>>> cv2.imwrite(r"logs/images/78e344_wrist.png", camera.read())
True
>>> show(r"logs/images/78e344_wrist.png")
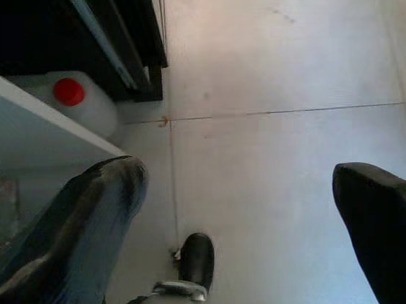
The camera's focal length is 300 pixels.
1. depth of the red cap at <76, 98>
0.460 m.
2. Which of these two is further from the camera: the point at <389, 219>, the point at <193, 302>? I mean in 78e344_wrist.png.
The point at <193, 302>.
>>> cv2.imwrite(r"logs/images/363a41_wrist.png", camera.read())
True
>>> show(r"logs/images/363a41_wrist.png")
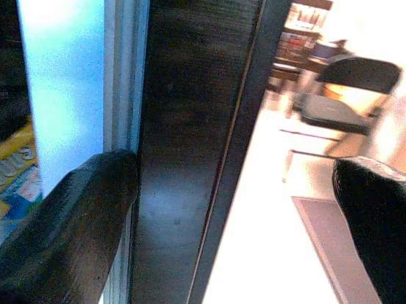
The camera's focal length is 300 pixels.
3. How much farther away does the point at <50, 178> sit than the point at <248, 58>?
0.024 m.
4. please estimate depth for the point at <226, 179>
0.105 m.
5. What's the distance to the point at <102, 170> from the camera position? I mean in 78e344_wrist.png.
0.080 m.
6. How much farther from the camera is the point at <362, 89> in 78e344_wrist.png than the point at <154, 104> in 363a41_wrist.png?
0.602 m.
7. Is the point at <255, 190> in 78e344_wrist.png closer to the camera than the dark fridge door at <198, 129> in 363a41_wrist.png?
No.
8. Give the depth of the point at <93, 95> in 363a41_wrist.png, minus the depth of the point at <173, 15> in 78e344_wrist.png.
-0.632 m.
